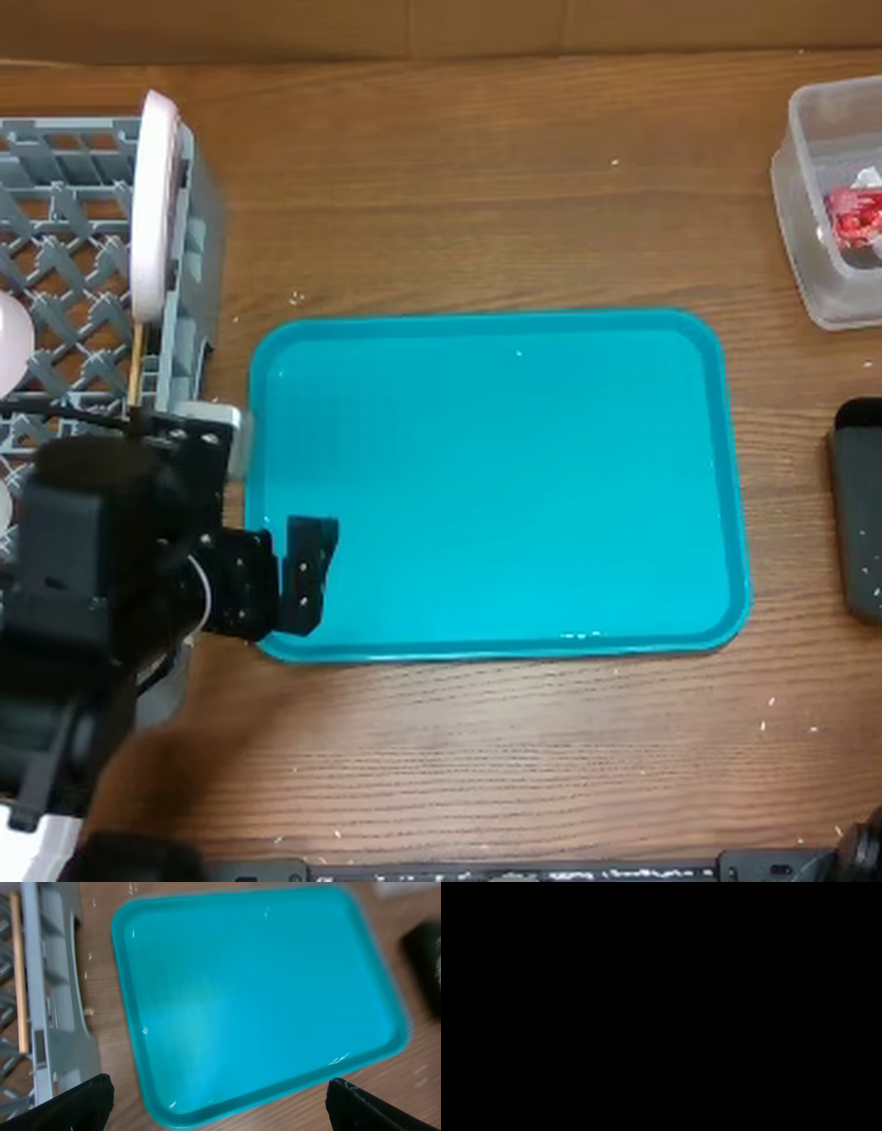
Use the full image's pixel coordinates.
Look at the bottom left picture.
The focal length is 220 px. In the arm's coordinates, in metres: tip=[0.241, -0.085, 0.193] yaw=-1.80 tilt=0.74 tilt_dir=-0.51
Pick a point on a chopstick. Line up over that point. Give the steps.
Chopstick: at (21, 986)
Spot straight below the gripper: (180, 1071)
Error right in the image ≈ -0.171 m
Error up in the image ≈ 0.084 m
Image right, in the arm's axes = (cos(yaw), sin(yaw)) = (cos(-1.80), sin(-1.80)) = (-0.227, -0.974)
Image up, in the arm's axes = (-sin(yaw), cos(yaw)) = (0.974, -0.227)
Move = error right × image right + error up × image up = -0.171 × (-0.227, -0.974) + 0.084 × (0.974, -0.227) = (0.121, 0.147) m
Goal = tip + move = (0.241, -0.085) + (0.121, 0.147) = (0.362, 0.062) m
Distance to move = √(0.121² + 0.147²) = 0.190 m
Lined up before the move (within 0.02 m)? 0.190 ≥ 0.02, so no
